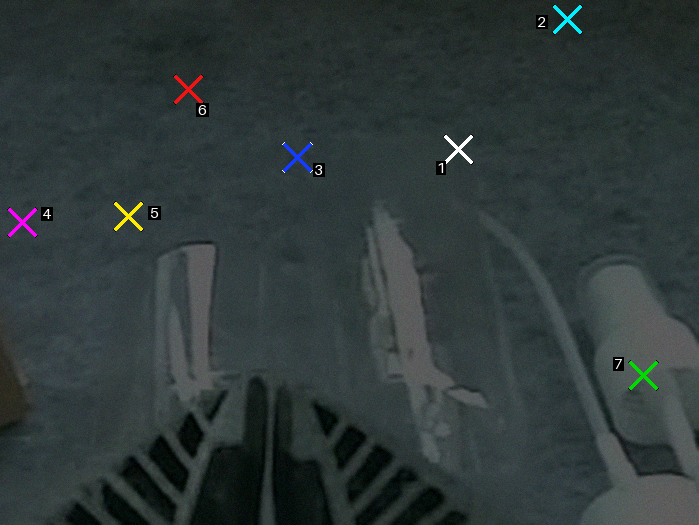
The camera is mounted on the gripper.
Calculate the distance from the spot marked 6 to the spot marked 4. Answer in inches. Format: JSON {"answer_in": 2.9}
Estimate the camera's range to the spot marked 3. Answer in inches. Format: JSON {"answer_in": 13.6}
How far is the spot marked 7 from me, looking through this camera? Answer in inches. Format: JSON {"answer_in": 9.5}
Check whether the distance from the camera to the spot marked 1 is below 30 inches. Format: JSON {"answer": true}
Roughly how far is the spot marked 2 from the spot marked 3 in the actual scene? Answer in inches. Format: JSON {"answer_in": 4.2}
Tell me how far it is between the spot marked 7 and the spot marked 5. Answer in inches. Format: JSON {"answer_in": 6.2}
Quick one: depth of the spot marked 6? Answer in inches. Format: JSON {"answer_in": 15.0}
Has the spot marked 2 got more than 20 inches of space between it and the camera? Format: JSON {"answer": false}
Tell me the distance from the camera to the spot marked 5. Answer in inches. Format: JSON {"answer_in": 13.1}
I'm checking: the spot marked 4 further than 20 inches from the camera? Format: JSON {"answer": false}
